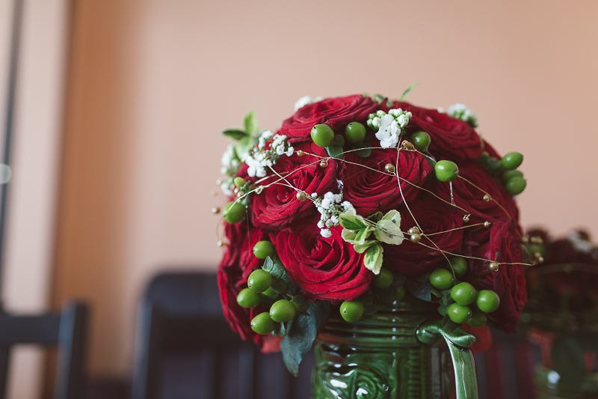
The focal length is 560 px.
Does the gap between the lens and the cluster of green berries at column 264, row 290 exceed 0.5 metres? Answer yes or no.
no
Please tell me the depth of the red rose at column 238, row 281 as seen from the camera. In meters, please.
0.428
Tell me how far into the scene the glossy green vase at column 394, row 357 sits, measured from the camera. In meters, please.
0.404
